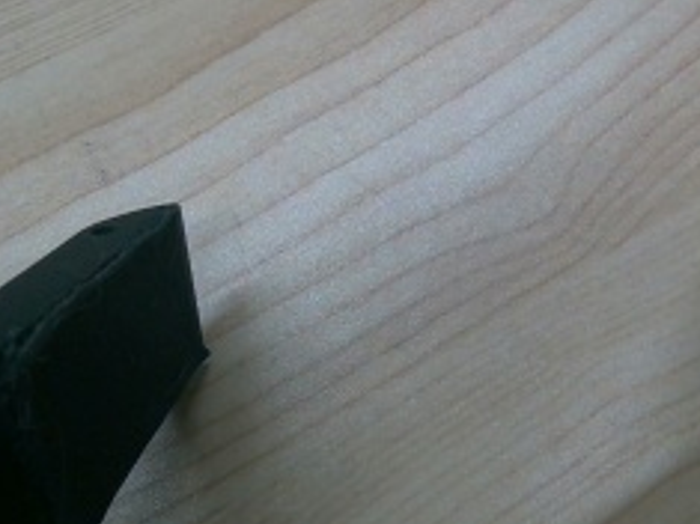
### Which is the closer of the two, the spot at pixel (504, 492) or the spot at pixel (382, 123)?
The spot at pixel (504, 492)

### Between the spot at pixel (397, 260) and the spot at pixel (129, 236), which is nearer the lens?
The spot at pixel (129, 236)

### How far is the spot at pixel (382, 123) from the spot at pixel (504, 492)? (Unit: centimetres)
6.5 centimeters

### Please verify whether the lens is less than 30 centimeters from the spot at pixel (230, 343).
Yes

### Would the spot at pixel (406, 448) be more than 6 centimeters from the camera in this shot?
Yes

